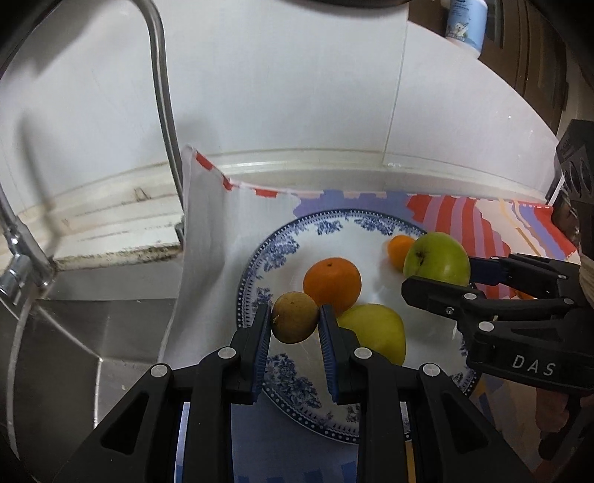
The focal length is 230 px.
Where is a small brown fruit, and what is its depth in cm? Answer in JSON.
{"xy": [294, 317], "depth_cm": 11.0}
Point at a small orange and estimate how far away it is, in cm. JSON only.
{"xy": [399, 247], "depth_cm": 19.0}
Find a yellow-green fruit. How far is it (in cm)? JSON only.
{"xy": [375, 330], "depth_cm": 11.1}
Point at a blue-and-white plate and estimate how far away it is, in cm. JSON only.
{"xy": [290, 382], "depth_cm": 12.4}
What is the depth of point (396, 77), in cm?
18.3
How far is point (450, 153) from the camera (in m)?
0.266
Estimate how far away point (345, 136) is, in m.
0.238
